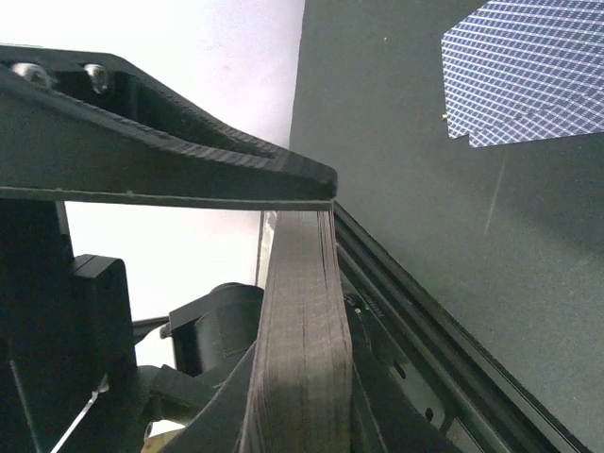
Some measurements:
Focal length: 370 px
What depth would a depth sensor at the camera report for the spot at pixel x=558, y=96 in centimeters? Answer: Close to 15.8 cm.
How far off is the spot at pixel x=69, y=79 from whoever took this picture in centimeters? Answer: The depth is 8.7 cm.
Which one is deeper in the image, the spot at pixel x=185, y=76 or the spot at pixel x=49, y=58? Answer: That would be the spot at pixel x=185, y=76.
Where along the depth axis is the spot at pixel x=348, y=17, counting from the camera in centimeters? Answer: Close to 31.0 cm.
